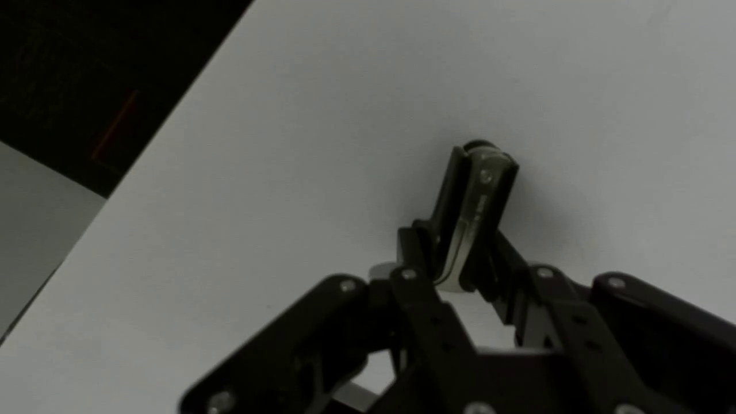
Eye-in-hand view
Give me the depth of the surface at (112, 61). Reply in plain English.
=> About 90.3 cm.
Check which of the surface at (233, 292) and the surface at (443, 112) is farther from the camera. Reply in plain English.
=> The surface at (233, 292).
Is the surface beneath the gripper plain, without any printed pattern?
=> Yes, it's plain.
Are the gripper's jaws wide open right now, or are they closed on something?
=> The jaws are closed around a small, narrow object with a metallic look.
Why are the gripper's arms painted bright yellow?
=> The gripper's arms aren't yellow; they are black.
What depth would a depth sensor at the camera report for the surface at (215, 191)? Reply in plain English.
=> That's 15.5 cm.
